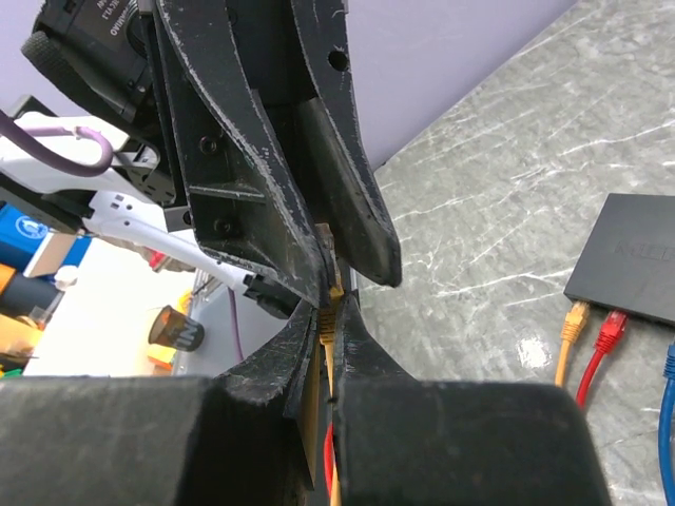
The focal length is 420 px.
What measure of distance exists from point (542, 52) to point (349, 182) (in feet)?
1.857

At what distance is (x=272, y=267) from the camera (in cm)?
12.9

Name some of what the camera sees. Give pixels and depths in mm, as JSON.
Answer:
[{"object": "yellow plug", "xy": [332, 317], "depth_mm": 118}]

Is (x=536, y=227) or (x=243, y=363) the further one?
(x=536, y=227)

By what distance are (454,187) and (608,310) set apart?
0.264 meters

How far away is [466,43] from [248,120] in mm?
621

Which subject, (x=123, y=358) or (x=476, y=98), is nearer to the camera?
(x=476, y=98)

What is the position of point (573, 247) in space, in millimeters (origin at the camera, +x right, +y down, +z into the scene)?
(213, -3, 386)

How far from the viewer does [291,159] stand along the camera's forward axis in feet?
0.487

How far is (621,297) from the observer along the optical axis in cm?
31.1

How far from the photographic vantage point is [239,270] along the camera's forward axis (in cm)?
49.2

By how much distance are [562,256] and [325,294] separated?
355 millimetres

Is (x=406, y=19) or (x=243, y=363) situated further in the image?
(x=406, y=19)

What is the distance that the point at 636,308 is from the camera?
0.988ft

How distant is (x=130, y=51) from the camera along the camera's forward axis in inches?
7.97

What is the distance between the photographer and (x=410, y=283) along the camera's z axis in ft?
1.714

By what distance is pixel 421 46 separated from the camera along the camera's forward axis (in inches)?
24.88

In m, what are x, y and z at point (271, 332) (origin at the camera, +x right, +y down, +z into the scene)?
(-0.125, 0.139, 0.707)
